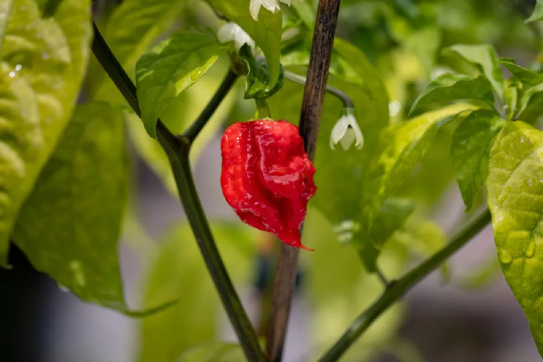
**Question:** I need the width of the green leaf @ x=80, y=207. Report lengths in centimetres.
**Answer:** 4 centimeters

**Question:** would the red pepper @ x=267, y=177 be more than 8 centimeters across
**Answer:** no

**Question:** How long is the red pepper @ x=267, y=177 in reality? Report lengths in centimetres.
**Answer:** 5 centimeters

